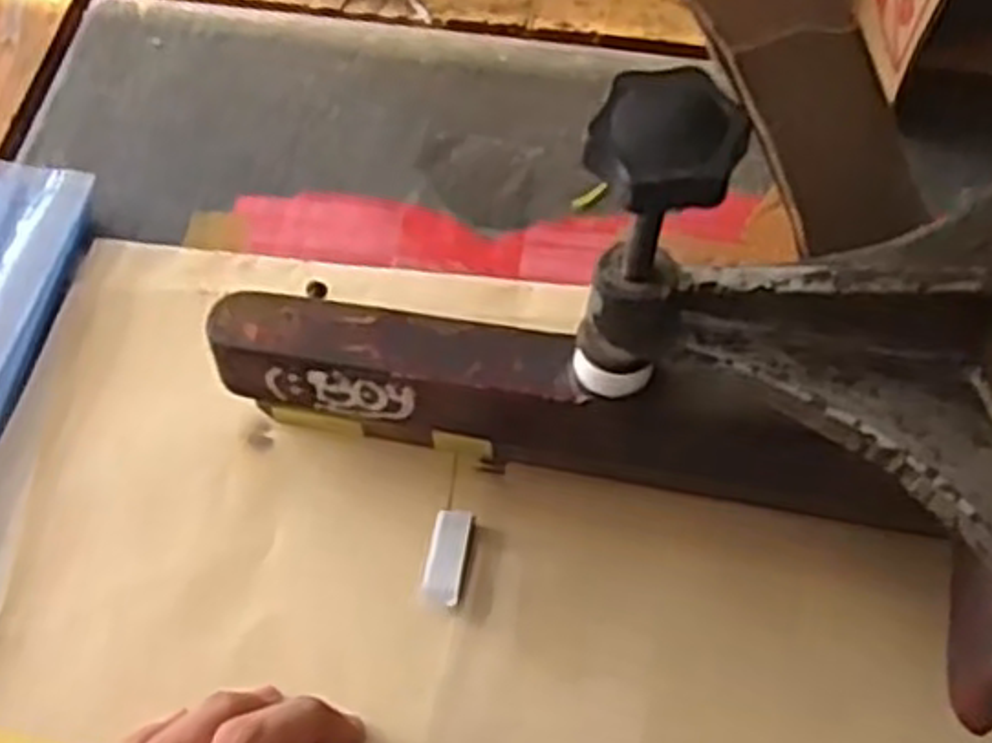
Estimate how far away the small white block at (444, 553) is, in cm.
38.1
